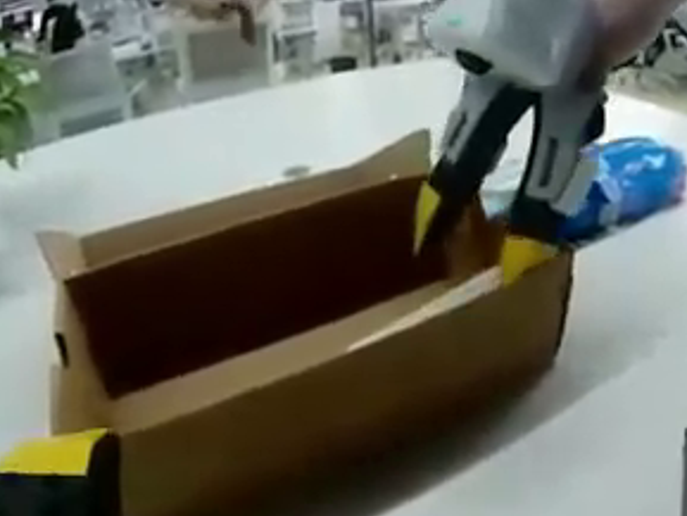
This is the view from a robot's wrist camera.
[request] the depth at the spot at pixel [24, 248]?
[reply] 54.8 cm
[request] So how far away from us is the spot at pixel [188, 400] in this picture?
[reply] 32.0 cm
[request] How far away from the viewer does the spot at pixel [536, 67] sit?
[reply] 22.2 cm
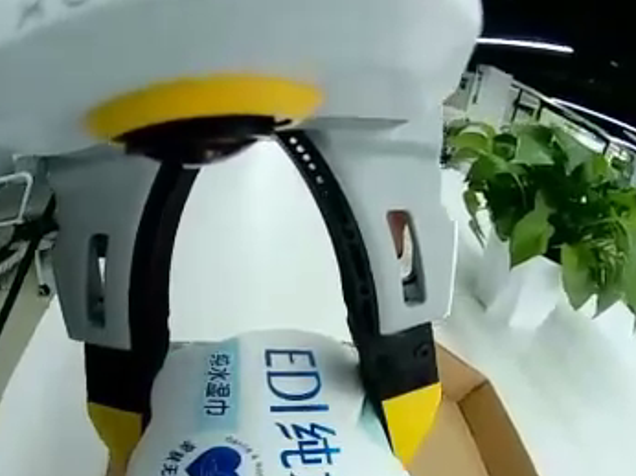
[request] the depth at the open brown cardboard shoe box located at [519, 475]?
[reply] 24.4 cm
[request] So how far away from us is the spot at pixel [293, 364] in this picture?
[reply] 11.7 cm
[request] How far away from the viewer does the spot at pixel [335, 399] sit?
[reply] 10.5 cm
